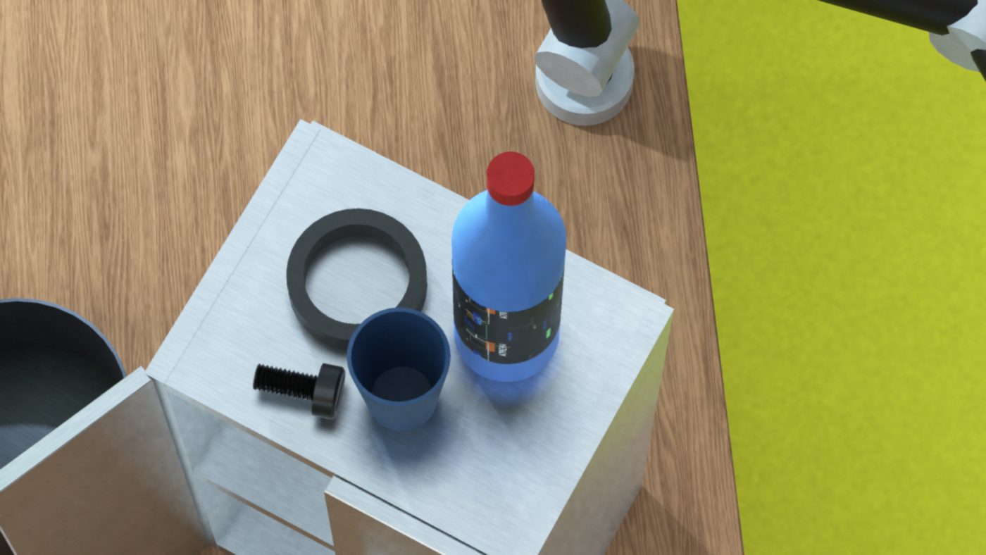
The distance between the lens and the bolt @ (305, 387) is 2.07 m.
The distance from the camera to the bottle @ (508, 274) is 1.92 m.
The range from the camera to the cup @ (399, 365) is 2.10 m.
